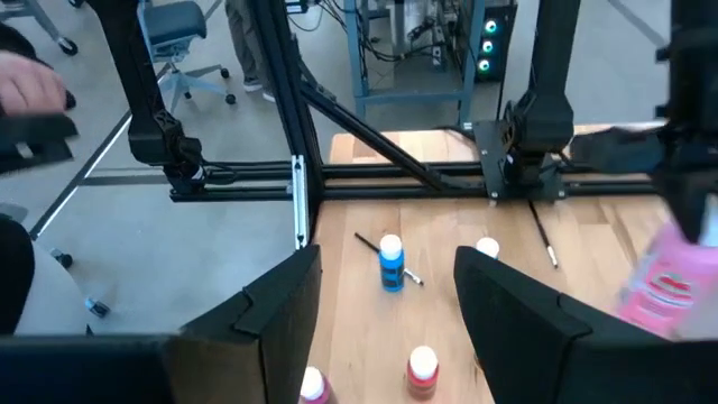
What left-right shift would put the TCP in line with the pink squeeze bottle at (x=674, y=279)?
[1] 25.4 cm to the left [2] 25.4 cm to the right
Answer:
[2] 25.4 cm to the right
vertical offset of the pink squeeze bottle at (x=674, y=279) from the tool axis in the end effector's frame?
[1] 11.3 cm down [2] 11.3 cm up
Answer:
[1] 11.3 cm down
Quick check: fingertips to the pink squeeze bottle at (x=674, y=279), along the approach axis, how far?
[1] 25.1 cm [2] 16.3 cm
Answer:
[2] 16.3 cm
